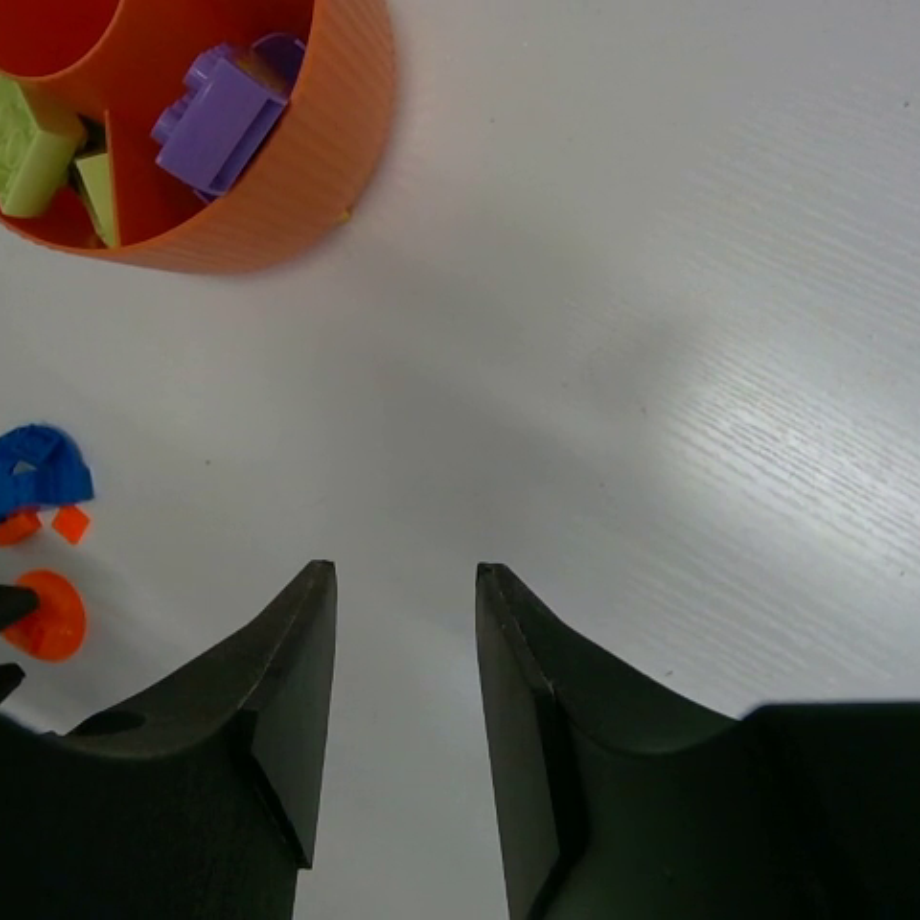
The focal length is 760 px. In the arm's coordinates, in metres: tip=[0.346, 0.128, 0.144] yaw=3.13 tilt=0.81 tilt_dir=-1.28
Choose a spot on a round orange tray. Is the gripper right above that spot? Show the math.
Round orange tray: pixel (112, 58)
Going straight down, the gripper lands at: (526, 486)
Gap right in the image: about -0.098 m
Gap up in the image: about 0.129 m
Image right, in the arm's axes = (cos(yaw), sin(yaw)) = (cos(3.13), sin(3.13)) = (-1.000, 0.012)
Image up, in the arm's axes = (-sin(yaw), cos(yaw)) = (-0.012, -1.000)
Move = gap right * image right + gap up * image up = -0.098 * (-1.000, 0.012) + 0.129 * (-0.012, -1.000) = (0.096, -0.130) m
Goal = tip + move = (0.346, 0.128) + (0.096, -0.130) = (0.442, -0.002) m
Length of the move = sqrt(0.096^2 + (-0.130)^2) = 0.162 m
Lined up (within 0.02 m)? 0.162 >= 0.02, so no
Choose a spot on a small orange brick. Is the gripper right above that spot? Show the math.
Small orange brick: pixel (69, 522)
Going straight down, the gripper lands at: (526, 486)
Gap right in the image: about -0.220 m
Gap up in the image: about -0.024 m
Image right, in the arm's axes = (cos(yaw), sin(yaw)) = (cos(3.13), sin(3.13)) = (-1.000, 0.012)
Image up, in the arm's axes = (-sin(yaw), cos(yaw)) = (-0.012, -1.000)
Move = gap right * image right + gap up * image up = -0.220 * (-1.000, 0.012) + (-0.024) * (-0.012, -1.000) = (0.220, 0.021) m
Goal = tip + move = (0.346, 0.128) + (0.220, 0.021) = (0.566, 0.149) m
Length of the move = sqrt(0.220^2 + 0.021^2) = 0.221 m
Lined up (within 0.02 m)? 0.221 >= 0.02, so no
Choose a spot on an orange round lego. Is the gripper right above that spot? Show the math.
Orange round lego: pixel (48, 633)
Going straight down, the gripper lands at: (526, 486)
Gap right in the image: about -0.236 m
Gap up in the image: about -0.081 m
Image right, in the arm's axes = (cos(yaw), sin(yaw)) = (cos(3.13), sin(3.13)) = (-1.000, 0.012)
Image up, in the arm's axes = (-sin(yaw), cos(yaw)) = (-0.012, -1.000)
Move = gap right * image right + gap up * image up = -0.236 * (-1.000, 0.012) + (-0.081) * (-0.012, -1.000) = (0.237, 0.078) m
Goal = tip + move = (0.346, 0.128) + (0.237, 0.078) = (0.583, 0.206) m
Length of the move = sqrt(0.237^2 + 0.078^2) = 0.250 m
Lined up (within 0.02 m)? 0.250 >= 0.02, so no
